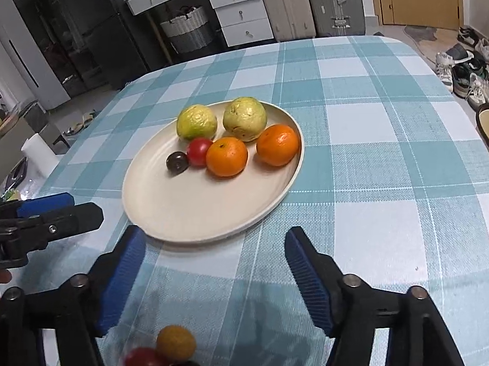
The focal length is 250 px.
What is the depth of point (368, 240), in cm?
15.9
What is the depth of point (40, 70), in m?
2.32
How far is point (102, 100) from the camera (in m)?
2.17
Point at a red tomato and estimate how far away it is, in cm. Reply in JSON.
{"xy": [197, 149], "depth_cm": 26.3}
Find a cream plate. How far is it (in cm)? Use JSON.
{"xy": [195, 206], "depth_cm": 24.3}
